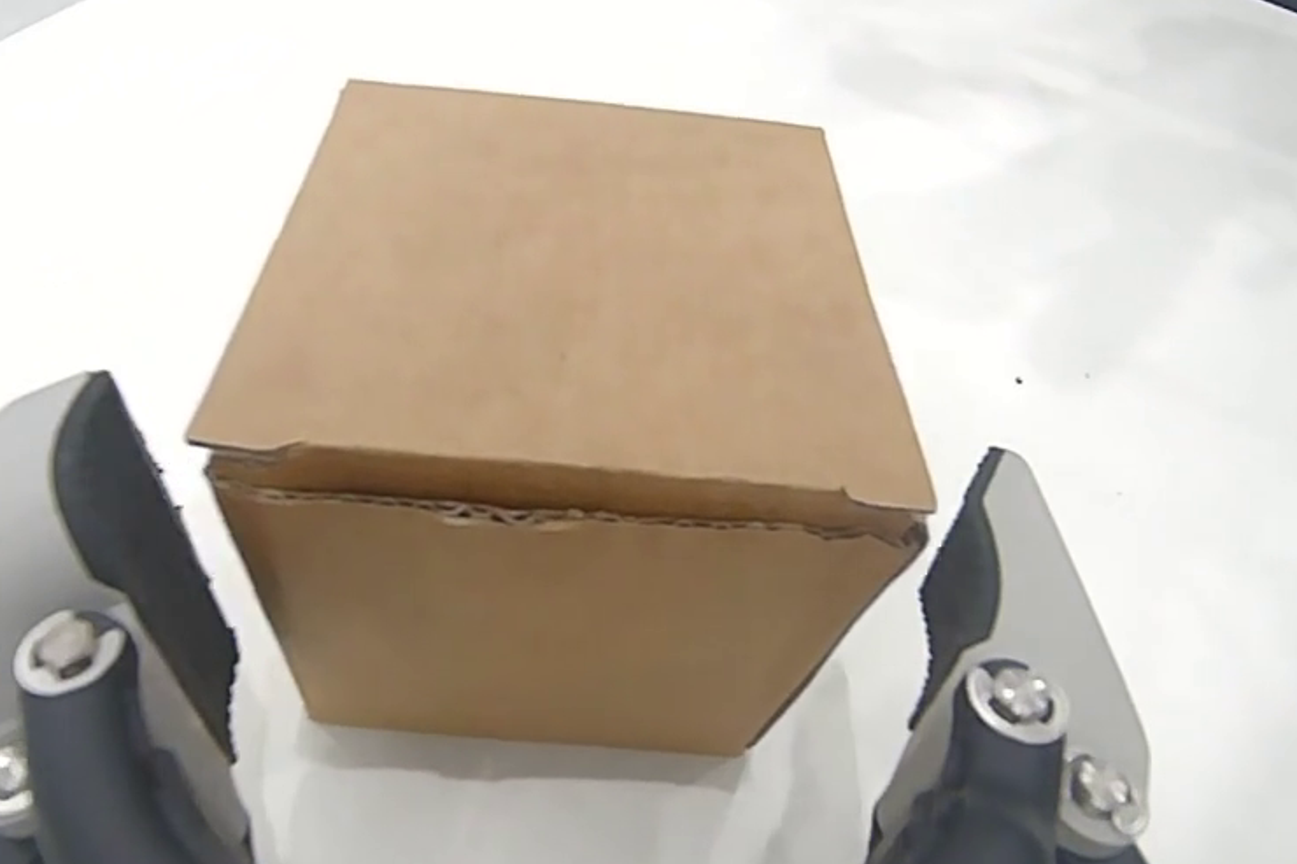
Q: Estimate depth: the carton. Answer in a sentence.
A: The distance between the camera and the carton comes out to 96 millimeters.
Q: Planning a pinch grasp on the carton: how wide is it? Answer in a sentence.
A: A grasp on the carton requires a jaw opening of about 83 millimeters.
